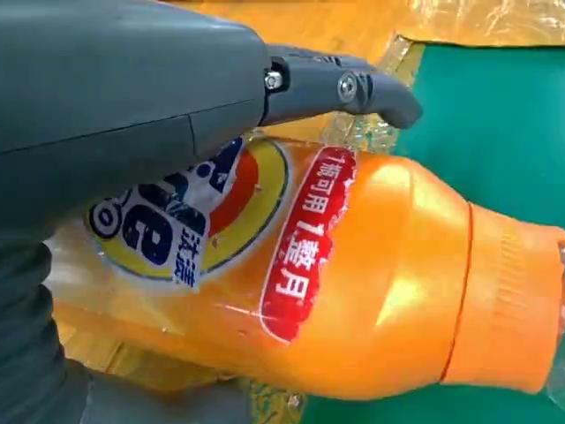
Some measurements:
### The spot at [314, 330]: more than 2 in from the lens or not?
Yes

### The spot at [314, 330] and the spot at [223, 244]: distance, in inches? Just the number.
1.4

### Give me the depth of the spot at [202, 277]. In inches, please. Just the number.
4.3

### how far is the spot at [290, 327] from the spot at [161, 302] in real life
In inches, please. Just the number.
1.6

